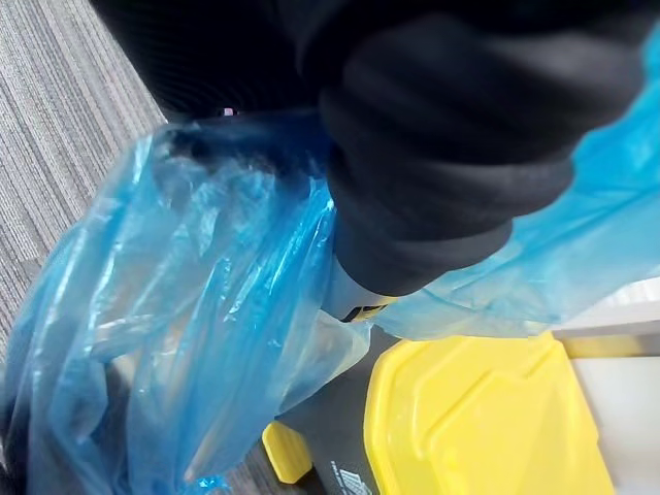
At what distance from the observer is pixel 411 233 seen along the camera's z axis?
68 millimetres

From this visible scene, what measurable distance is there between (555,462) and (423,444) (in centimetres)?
20.4

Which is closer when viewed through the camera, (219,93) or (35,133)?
(219,93)

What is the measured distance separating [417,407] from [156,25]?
0.913 feet

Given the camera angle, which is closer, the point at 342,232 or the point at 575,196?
the point at 342,232

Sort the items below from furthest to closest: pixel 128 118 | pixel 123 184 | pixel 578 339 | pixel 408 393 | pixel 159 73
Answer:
pixel 128 118 > pixel 578 339 > pixel 408 393 > pixel 123 184 > pixel 159 73

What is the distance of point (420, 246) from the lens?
0.071 m

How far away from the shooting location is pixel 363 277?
0.088 m

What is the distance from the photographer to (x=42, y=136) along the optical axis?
0.505m

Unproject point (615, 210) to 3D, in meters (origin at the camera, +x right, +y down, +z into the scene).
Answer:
(0.108, -0.018, 0.122)

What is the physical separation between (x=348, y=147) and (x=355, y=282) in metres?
0.041

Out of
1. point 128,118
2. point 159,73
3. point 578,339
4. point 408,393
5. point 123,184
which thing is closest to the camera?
point 159,73

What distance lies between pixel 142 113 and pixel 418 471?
2.323ft

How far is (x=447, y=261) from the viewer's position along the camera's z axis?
75mm

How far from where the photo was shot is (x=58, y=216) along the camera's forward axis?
496mm

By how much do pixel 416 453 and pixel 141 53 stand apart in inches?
11.32

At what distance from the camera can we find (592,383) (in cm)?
42.8

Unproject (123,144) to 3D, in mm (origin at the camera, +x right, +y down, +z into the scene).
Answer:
(-388, -202, 566)

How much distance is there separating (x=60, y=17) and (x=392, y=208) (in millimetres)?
823

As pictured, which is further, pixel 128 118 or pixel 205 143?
pixel 128 118

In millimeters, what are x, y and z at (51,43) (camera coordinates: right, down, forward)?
(-500, -371, 536)

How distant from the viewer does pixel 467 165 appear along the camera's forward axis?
0.171 ft

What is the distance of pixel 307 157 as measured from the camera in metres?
0.091
